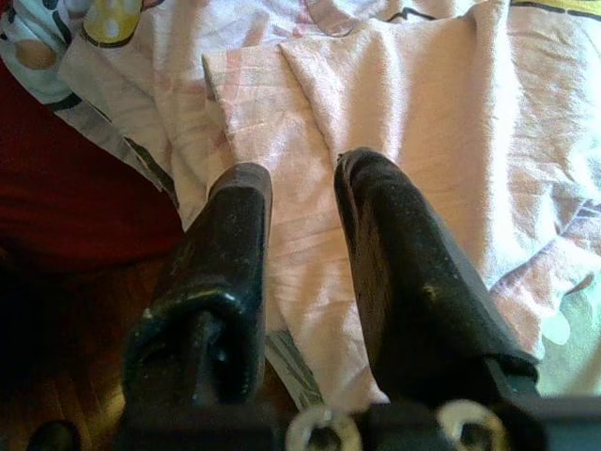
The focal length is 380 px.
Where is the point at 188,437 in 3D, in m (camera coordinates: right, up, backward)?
(-0.014, -0.028, -0.050)

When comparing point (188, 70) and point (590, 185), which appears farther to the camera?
point (188, 70)

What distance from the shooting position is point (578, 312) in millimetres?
209

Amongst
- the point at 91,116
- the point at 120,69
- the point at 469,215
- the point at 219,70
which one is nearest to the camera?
the point at 469,215

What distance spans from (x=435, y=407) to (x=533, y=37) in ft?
0.749

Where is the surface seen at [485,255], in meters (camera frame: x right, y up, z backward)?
(0.091, -0.015, -0.181)

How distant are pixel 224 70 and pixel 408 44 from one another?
116mm

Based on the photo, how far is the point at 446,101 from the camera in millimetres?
207

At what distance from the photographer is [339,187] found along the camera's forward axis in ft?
0.342

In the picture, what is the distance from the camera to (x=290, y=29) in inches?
11.04

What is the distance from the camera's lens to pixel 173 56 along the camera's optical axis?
262 millimetres

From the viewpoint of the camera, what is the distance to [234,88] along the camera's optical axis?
0.229 meters

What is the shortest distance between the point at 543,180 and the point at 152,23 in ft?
0.889

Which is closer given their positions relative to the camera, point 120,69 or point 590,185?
point 590,185

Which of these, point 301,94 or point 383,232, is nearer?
point 383,232

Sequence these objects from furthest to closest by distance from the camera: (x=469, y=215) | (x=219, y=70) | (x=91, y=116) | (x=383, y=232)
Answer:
1. (x=91, y=116)
2. (x=219, y=70)
3. (x=469, y=215)
4. (x=383, y=232)

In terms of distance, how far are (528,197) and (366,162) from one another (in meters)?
0.144

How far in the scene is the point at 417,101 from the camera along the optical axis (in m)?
0.211

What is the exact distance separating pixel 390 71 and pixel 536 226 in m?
0.118

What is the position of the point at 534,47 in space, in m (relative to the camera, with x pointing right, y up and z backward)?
(0.136, 0.100, -0.213)

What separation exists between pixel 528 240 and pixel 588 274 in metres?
0.048

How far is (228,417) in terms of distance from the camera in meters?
0.054

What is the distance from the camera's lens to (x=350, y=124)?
21.2 centimetres
